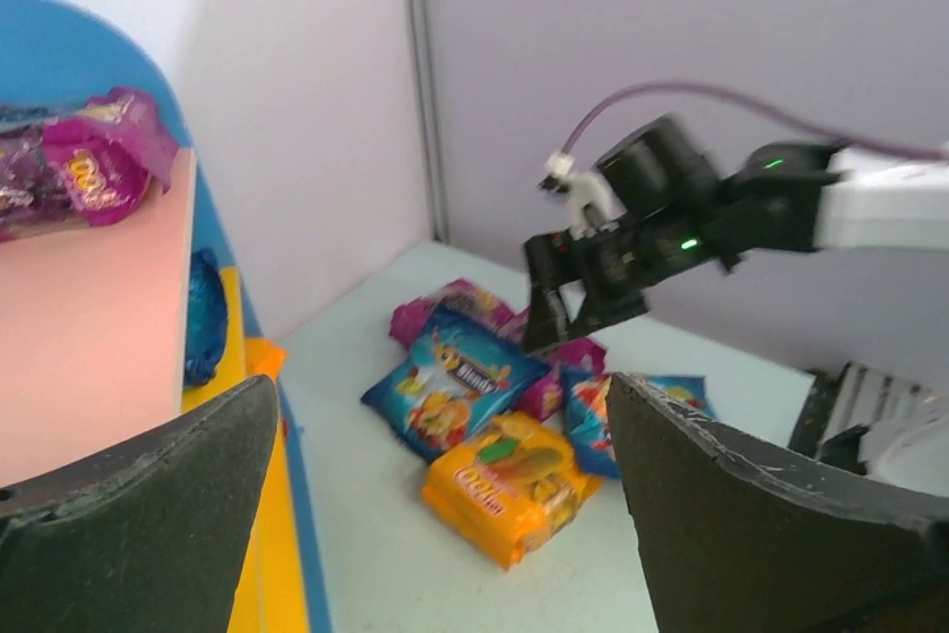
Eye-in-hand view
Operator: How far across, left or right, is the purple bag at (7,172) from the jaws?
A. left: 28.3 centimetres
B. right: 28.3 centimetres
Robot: A.
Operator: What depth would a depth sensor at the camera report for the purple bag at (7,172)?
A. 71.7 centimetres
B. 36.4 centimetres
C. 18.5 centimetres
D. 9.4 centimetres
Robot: B.
